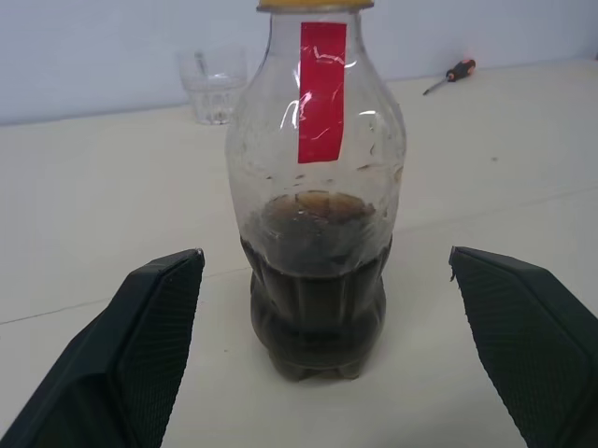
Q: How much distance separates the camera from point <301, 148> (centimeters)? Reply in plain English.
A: Looks like 10.5 cm.
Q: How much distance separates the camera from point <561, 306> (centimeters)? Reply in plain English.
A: Looks like 6.6 cm.
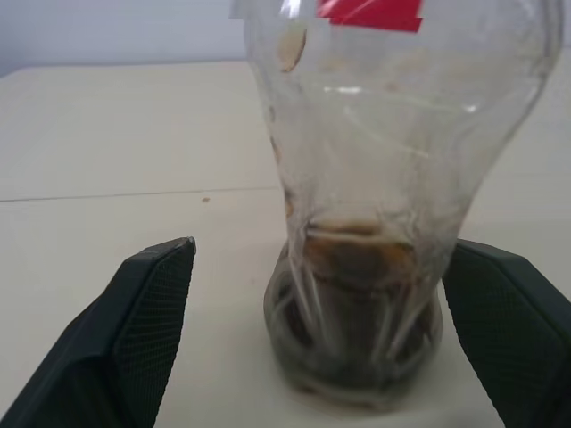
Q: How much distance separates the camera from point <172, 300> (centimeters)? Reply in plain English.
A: Looks like 8.1 cm.
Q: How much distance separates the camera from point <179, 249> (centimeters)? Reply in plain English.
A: Looks like 8.9 cm.
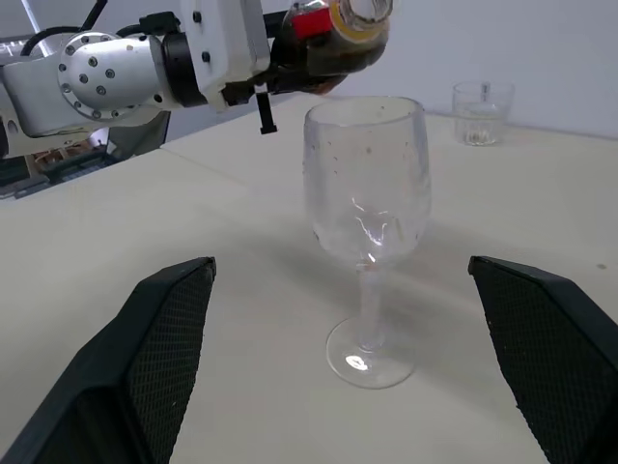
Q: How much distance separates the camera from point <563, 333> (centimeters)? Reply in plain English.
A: Looks like 6.8 cm.
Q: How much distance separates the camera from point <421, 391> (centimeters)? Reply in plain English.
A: Looks like 24.7 cm.
